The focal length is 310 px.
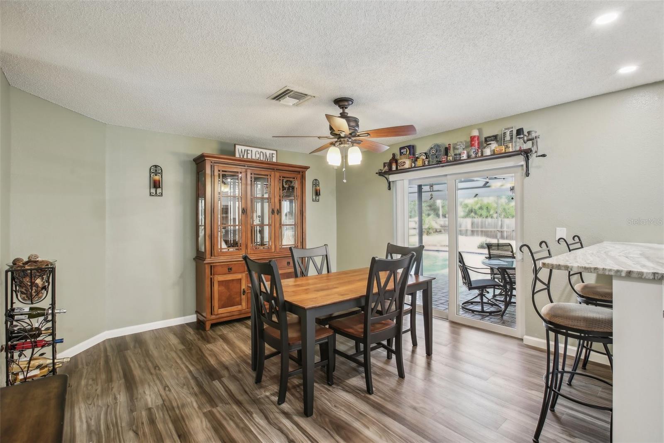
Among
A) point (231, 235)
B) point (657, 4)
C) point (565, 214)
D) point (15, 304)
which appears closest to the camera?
point (657, 4)

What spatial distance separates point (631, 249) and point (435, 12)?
6.64 feet

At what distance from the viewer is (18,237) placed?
2.63 m

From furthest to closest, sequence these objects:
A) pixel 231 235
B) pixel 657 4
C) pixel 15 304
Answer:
pixel 231 235 → pixel 15 304 → pixel 657 4

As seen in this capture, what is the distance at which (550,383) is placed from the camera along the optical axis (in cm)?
195

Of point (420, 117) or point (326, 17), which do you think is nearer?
point (326, 17)

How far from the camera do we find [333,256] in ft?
18.3

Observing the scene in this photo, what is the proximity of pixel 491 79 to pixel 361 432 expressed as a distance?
9.07ft

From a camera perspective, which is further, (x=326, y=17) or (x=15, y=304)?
(x=15, y=304)

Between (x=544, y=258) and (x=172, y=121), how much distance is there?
12.5ft

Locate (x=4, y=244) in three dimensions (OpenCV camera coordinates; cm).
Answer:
(-256, 18, 244)

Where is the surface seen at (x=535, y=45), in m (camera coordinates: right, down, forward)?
(1.33, -1.15, 2.04)

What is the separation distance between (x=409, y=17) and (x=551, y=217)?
254 centimetres

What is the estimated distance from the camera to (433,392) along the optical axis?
2.38 metres

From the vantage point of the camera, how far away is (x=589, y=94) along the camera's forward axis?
2840 millimetres

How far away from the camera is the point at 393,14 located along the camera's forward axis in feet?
5.66

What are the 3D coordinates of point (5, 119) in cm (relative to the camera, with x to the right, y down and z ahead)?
(-259, -81, 248)

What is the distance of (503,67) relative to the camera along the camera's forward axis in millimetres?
2326

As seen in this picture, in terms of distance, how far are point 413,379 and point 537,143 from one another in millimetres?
2642

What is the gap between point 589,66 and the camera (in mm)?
2324

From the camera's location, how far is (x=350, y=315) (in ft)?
9.79

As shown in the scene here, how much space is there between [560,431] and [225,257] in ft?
11.5

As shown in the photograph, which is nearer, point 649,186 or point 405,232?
point 649,186
